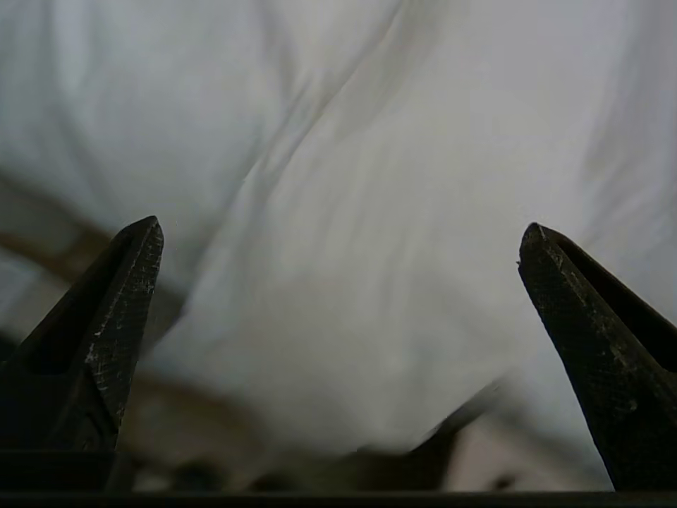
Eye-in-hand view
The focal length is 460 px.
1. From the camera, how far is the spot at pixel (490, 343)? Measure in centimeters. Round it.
It's about 46 cm away.
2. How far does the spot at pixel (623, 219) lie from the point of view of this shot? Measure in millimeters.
Maybe 557 mm.
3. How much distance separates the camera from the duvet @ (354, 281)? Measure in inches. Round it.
I'd estimate 17 in.
